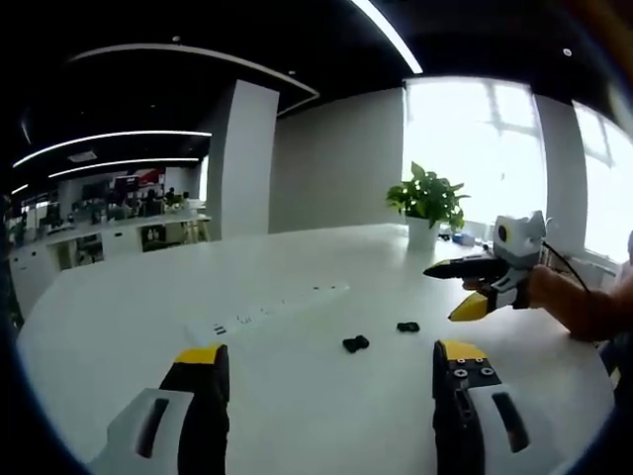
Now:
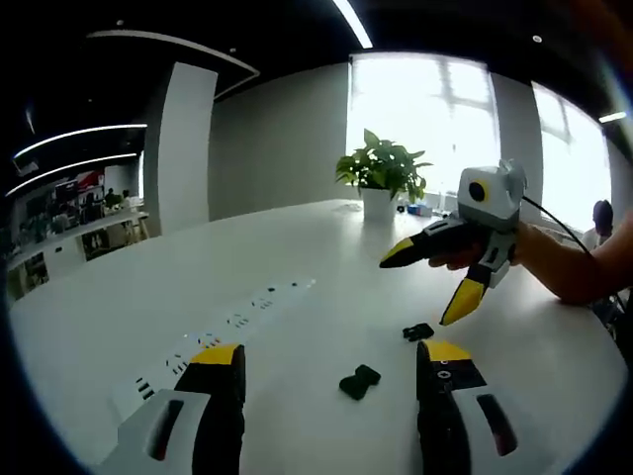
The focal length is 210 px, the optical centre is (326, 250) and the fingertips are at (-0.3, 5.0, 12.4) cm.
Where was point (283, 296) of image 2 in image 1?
[318, 295]
